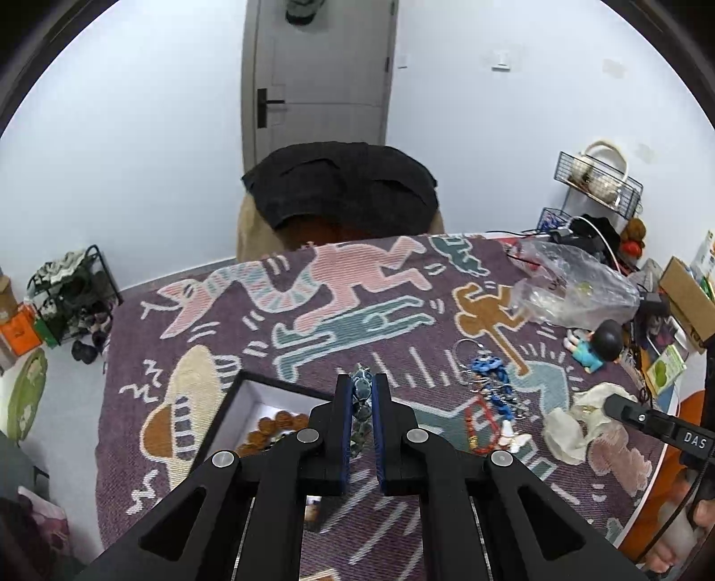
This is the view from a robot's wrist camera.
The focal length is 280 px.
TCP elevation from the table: 15 centimeters
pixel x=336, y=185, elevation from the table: 7 centimeters
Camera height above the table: 26 centimeters
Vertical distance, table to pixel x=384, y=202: 4 centimeters
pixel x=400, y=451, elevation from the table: 18 centimeters
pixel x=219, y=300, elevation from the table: 0 centimeters
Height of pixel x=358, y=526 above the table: 0 centimeters
